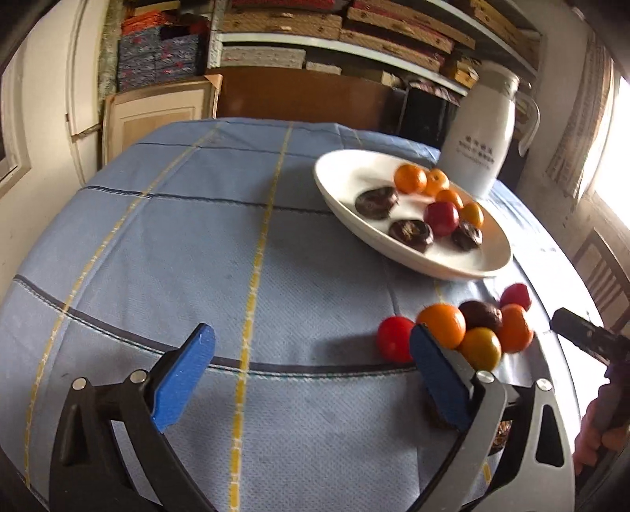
Q1. ok so the white plate and the dark brown fruit at pixel (375, 203), which one is further away from the camera in this shot
A1. the white plate

Q2. Tell me the width of the dark brown fruit at pixel (375, 203) in the real world.
A2. 3 cm

Q3. How far is the white jug from where the picture was taken?
A3. 33 cm

